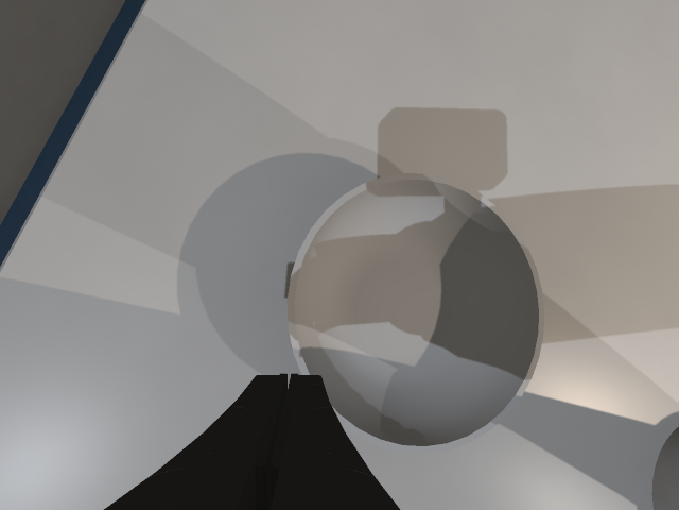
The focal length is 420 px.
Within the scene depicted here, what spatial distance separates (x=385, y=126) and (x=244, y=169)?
3.20 inches

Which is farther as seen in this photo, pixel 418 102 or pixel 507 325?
pixel 418 102

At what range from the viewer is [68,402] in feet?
0.60

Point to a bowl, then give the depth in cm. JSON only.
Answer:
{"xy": [416, 312], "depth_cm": 22.1}

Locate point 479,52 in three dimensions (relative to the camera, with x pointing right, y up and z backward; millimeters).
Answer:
(84, 122, -257)

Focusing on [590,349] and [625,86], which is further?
[625,86]

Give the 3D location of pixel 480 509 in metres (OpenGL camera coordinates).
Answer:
(0.073, -0.132, -0.220)

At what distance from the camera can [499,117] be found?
0.25m

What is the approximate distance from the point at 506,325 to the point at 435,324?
3.5 cm

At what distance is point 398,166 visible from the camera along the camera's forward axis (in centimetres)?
23.4

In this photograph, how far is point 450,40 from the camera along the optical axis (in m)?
0.25

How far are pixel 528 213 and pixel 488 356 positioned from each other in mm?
92

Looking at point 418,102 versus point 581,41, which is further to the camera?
point 581,41

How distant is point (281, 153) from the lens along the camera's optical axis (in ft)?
0.72

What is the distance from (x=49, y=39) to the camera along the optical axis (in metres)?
0.68

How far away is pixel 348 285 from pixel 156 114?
12.6 centimetres

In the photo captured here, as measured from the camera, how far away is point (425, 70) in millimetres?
246

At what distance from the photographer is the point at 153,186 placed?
202 mm
